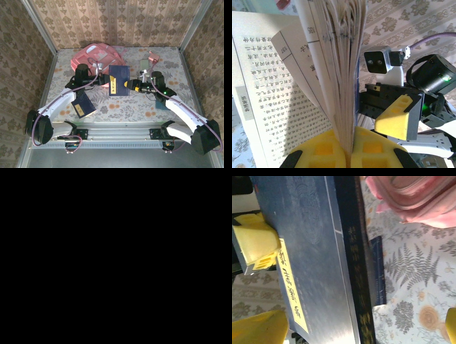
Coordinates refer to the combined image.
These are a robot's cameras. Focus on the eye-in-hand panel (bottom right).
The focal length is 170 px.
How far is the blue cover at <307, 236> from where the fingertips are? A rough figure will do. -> 2 in
